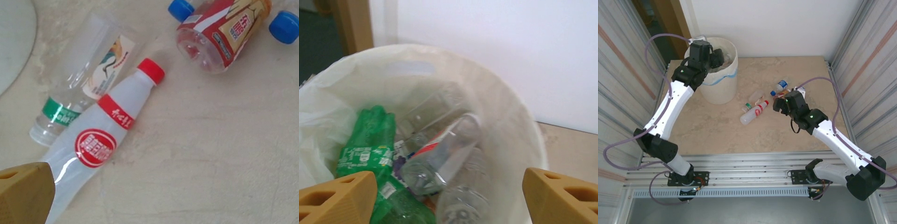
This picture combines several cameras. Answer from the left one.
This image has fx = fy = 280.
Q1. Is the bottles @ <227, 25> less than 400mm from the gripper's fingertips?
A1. Yes.

